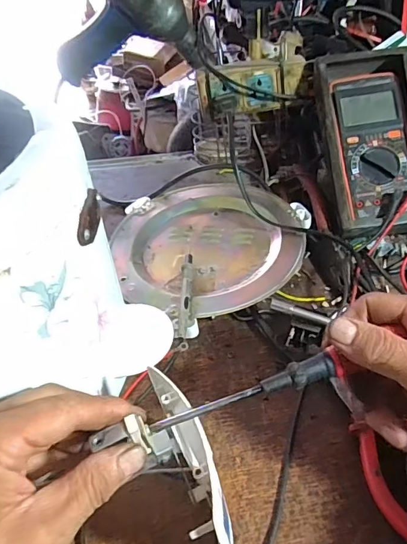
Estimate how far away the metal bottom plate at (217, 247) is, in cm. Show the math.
Endpoints: (111, 251), (305, 251)
Actual size ≈ 21.4 cm
Apparent size = 305 − 111 = 194 px
Focal length ≈ 450 px
Depth = focal length × actual size ÷ apparent size = 450 × 21.4 ÷ 194 = 49.6 cm
